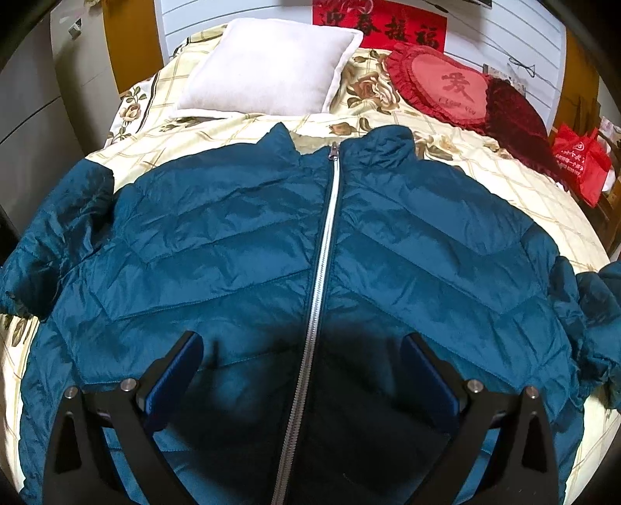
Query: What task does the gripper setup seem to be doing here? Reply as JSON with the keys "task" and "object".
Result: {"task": "handling or folding clothing", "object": "blue jacket"}
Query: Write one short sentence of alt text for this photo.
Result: Two dark grippers reach over a blue zip-up jacket spread out on a bed.
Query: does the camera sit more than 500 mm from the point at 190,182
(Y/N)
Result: N.
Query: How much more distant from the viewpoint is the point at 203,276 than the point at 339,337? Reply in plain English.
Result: Seen from the camera, the point at 203,276 lies further off than the point at 339,337 by about 27 mm.
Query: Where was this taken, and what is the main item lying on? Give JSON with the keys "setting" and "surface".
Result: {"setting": "bedroom", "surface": "bed with a cream floral cover"}
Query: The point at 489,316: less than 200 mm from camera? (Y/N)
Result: Y.
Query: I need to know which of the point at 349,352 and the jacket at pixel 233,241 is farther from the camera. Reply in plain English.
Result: Comparing how far the point at 349,352 and the jacket at pixel 233,241 are from the camera, the farther is the jacket at pixel 233,241.
